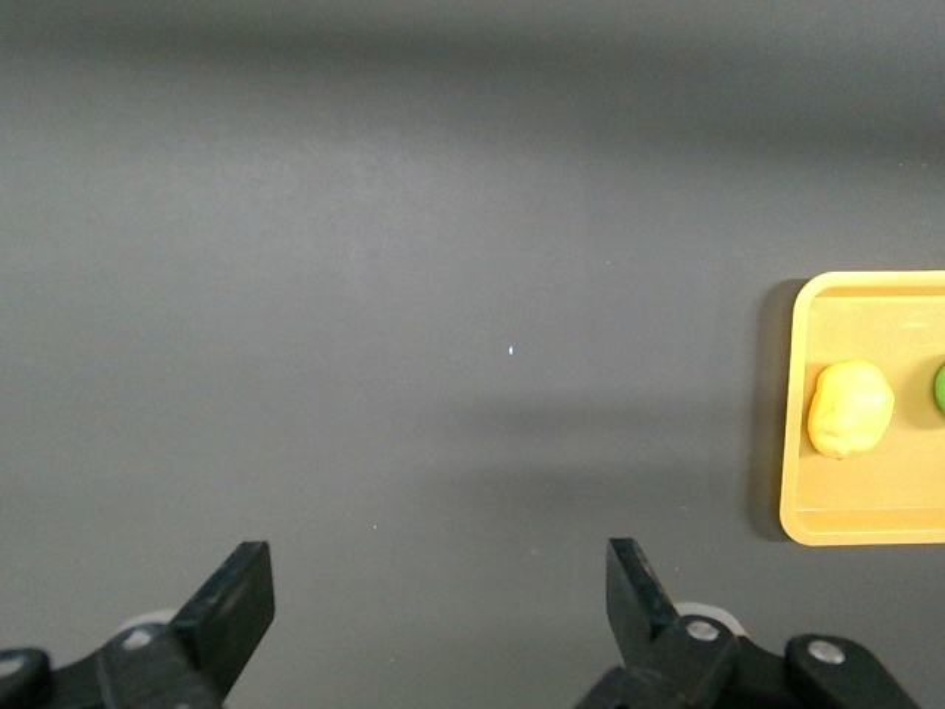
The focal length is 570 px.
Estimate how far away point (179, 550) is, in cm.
56.7
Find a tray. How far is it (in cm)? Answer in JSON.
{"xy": [864, 526], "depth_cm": 56.5}
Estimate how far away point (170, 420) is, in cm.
54.9
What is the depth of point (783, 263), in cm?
54.4
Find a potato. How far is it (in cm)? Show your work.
Position in the image: (848, 411)
Edge pixels: (838, 458), (863, 361)
Size in pixels = sqrt((863 - 838)**2 + (458 - 361)**2) = 100 px
Actual size ~ 9.3 cm
Depth = focal length * actual size / size in pixels = 570 * 9.3 / 100 = 53.0 cm
